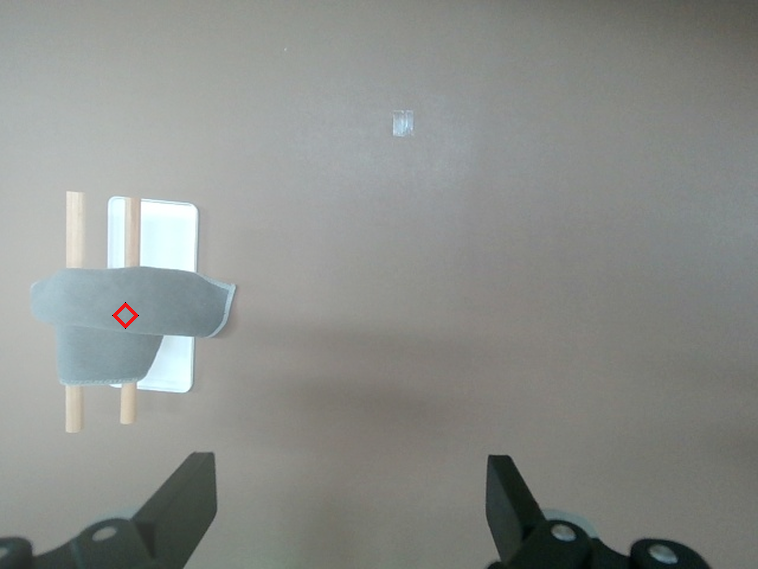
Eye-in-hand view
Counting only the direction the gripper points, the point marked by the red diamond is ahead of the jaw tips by 29 cm.
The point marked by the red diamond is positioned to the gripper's left.
